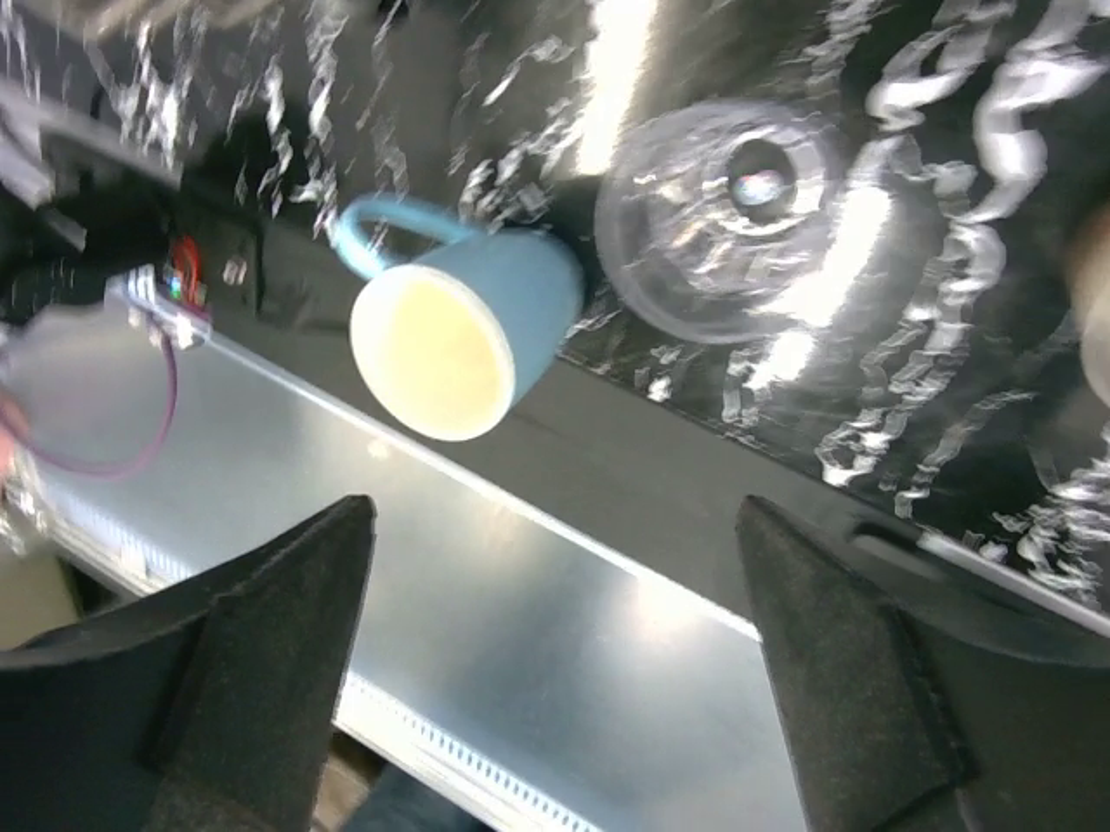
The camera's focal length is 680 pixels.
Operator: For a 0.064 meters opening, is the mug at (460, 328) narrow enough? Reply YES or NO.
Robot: NO
